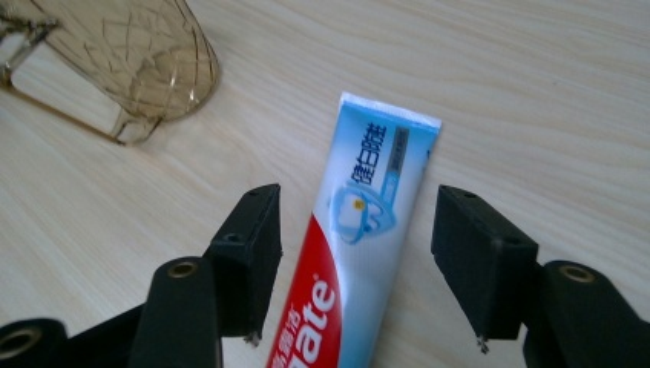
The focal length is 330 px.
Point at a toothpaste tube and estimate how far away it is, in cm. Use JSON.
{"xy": [385, 135], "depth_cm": 17.9}
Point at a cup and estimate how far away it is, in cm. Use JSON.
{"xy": [132, 42], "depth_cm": 16.9}
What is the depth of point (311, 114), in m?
0.209
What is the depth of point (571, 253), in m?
0.157
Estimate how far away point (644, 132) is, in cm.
17.3
